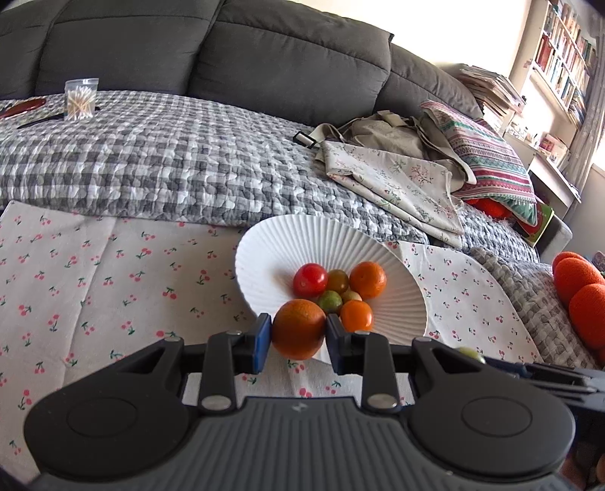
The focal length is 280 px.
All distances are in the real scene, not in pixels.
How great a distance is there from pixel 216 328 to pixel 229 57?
2.506 ft

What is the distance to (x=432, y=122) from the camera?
2.265 ft

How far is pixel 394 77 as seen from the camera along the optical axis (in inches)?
31.69

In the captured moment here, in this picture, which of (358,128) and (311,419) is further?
(358,128)

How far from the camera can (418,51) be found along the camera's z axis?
916mm

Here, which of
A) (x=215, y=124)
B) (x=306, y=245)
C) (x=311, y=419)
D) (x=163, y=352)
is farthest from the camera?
(x=215, y=124)

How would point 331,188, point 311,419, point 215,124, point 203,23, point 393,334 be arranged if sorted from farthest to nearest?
1. point 203,23
2. point 215,124
3. point 331,188
4. point 393,334
5. point 311,419

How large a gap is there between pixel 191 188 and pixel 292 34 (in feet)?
2.239

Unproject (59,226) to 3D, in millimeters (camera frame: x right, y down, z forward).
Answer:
(-297, -34, 254)

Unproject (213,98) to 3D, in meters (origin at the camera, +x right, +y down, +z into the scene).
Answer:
(-0.243, -0.445, 0.692)

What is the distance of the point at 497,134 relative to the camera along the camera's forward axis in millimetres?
684

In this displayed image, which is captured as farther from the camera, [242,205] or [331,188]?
[331,188]

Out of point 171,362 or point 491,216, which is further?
point 491,216

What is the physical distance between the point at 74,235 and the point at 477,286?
0.600 metres

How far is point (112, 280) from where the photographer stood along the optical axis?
0.782 feet

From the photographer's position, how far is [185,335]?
22.7 centimetres

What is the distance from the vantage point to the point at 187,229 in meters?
0.326

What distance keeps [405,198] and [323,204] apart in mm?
204

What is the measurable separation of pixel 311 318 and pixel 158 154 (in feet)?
1.057

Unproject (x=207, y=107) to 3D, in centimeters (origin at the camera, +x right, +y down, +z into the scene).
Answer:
(-23.0, -36.8, 61.4)

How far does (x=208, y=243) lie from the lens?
32.1 cm

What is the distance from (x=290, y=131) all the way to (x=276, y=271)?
48.7 cm

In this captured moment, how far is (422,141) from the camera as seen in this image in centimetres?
67.7
